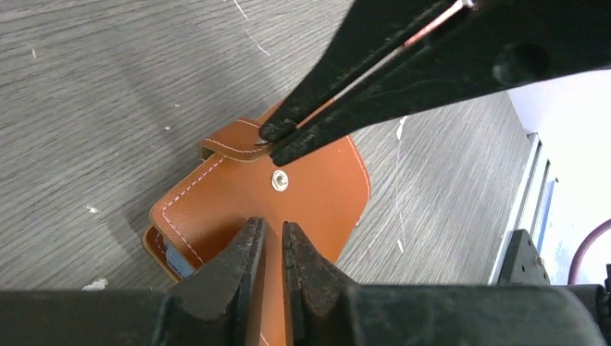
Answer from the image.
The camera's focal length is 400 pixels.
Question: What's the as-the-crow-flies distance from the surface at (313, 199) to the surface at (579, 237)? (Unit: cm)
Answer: 56.0

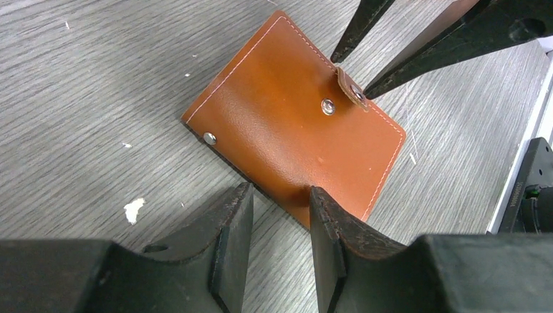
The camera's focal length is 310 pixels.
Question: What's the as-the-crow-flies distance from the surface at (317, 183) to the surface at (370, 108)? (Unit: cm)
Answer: 5.6

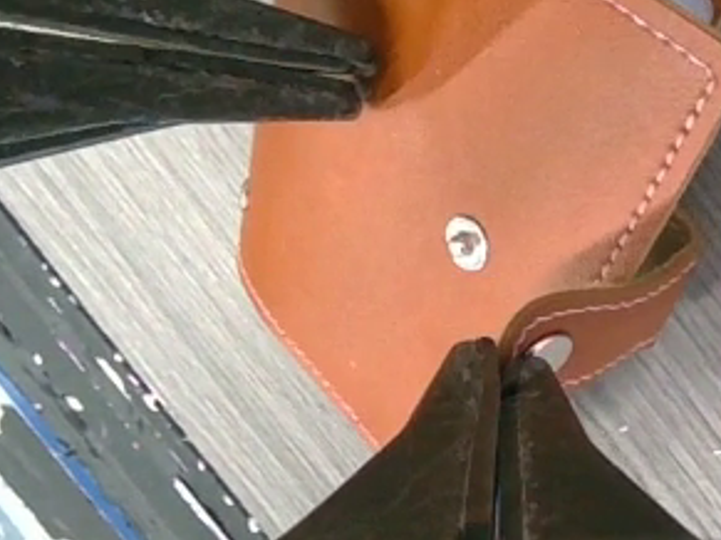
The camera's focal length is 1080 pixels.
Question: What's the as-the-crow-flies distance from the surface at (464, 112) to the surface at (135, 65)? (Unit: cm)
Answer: 4.6

